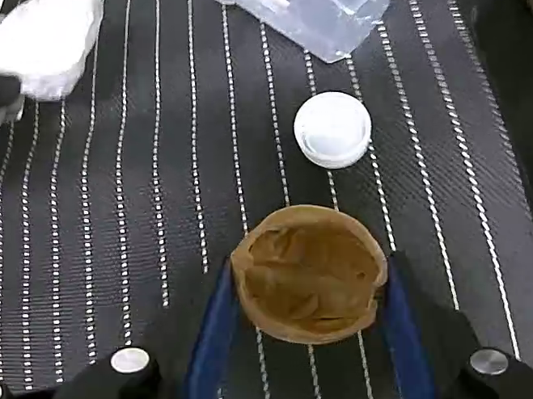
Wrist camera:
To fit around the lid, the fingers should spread 3 centimeters.
